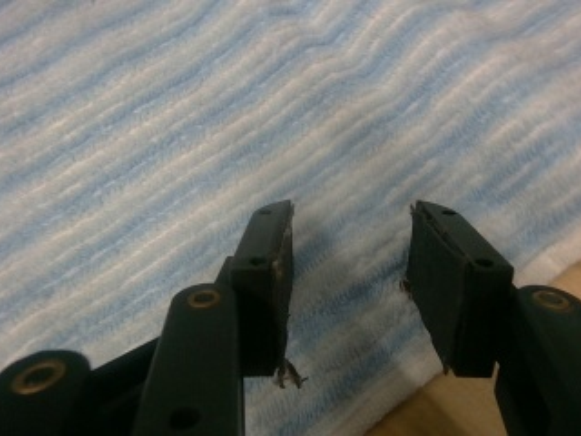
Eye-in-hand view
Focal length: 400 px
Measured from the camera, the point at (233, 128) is 152 mm away.
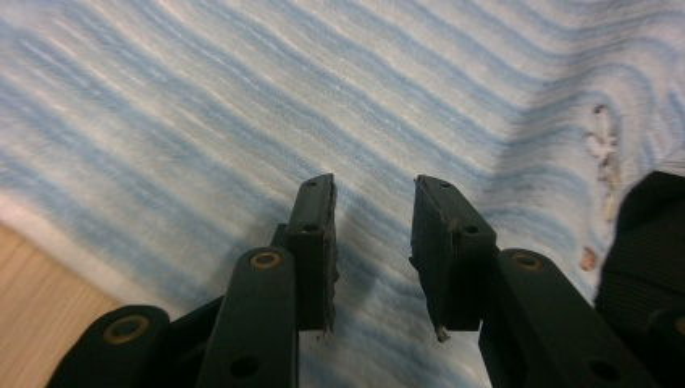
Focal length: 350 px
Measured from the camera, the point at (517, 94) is 165 mm away.
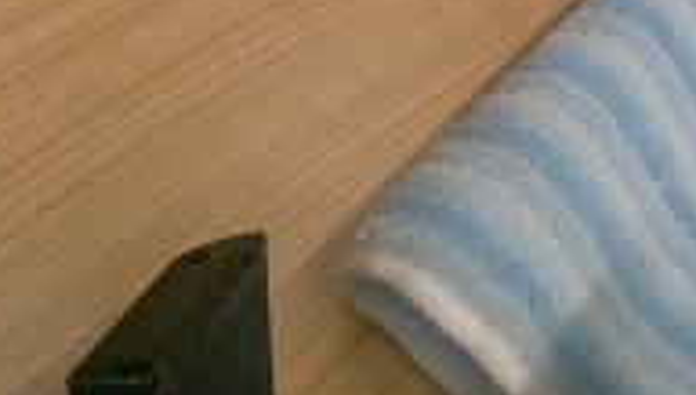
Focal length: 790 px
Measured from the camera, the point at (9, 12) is 154 mm away.
